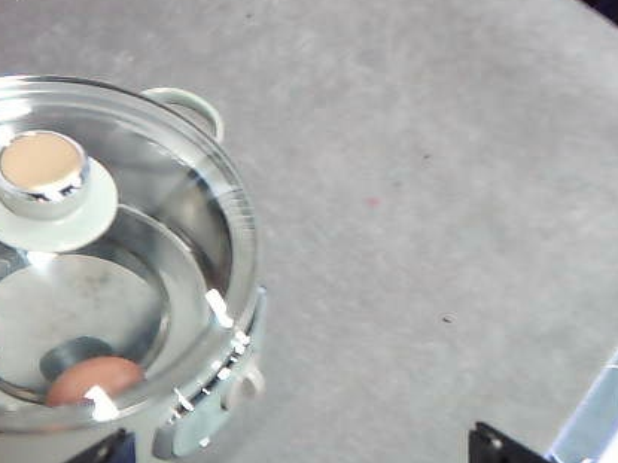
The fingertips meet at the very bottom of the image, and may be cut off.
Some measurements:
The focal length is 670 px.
Query: How far off is the brown-orange egg from the hand's fingertips, in m? Return JSON.
Result: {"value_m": 0.286}
Query: How far off is the pot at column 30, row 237 from the hand's fingertips, in m? Return JSON.
Result: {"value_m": 0.259}
